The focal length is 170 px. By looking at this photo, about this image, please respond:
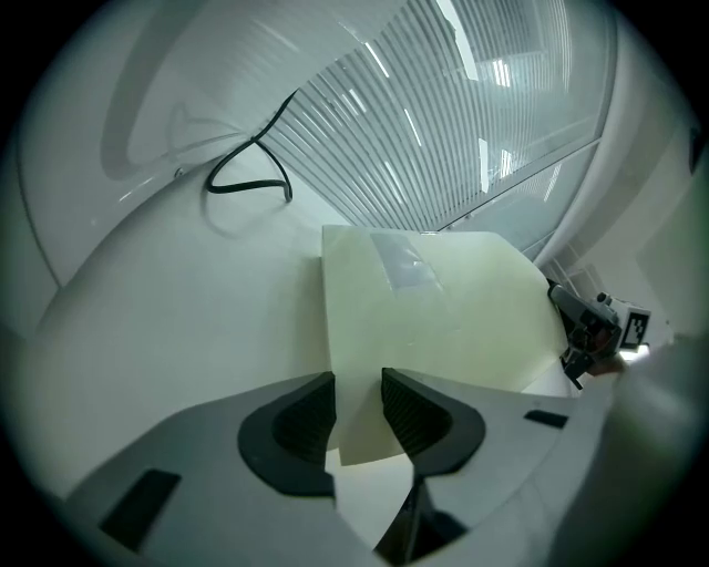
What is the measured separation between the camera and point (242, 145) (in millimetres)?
172

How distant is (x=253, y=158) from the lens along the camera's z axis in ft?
0.727

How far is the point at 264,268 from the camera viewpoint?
159 millimetres

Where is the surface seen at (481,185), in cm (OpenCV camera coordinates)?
(49.5, -39.7, 51.3)

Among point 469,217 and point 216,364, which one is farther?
point 469,217

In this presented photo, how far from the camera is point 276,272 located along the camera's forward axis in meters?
0.172

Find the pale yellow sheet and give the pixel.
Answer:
[443,310]

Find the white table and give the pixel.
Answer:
(166, 332)

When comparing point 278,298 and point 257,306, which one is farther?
point 278,298

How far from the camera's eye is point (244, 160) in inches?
7.82

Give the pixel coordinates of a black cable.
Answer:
(248, 166)

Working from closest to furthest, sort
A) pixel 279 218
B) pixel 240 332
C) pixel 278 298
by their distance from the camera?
pixel 240 332
pixel 278 298
pixel 279 218

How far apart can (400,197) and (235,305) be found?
547 mm

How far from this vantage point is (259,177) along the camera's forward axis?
0.717 ft

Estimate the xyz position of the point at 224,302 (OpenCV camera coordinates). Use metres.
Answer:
(-0.101, 0.014, 0.108)

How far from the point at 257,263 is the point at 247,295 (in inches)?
1.60

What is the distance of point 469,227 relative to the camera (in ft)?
2.307

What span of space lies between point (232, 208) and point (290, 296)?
12.0 cm

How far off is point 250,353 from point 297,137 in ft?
1.347

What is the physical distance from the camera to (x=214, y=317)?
9.7 centimetres
